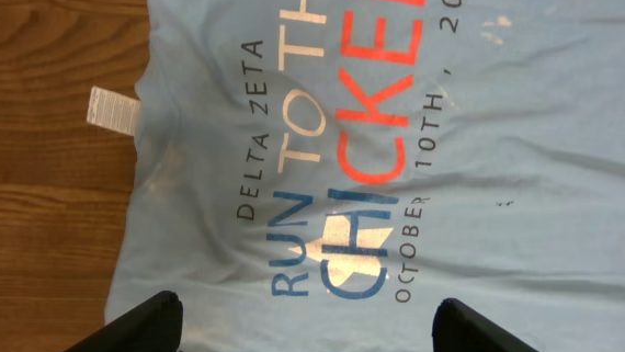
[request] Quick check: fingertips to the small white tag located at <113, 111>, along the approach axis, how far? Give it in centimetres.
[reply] Still 18.1 cm.
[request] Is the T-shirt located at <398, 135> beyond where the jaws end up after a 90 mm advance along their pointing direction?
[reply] Yes
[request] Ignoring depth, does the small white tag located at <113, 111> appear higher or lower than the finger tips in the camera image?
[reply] In the camera image, the small white tag located at <113, 111> appears higher than the finger tips.
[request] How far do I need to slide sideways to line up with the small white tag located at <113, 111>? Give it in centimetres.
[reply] 14.2 cm to the left or so.
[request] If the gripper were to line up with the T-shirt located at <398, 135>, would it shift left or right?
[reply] Going by the photo, right.
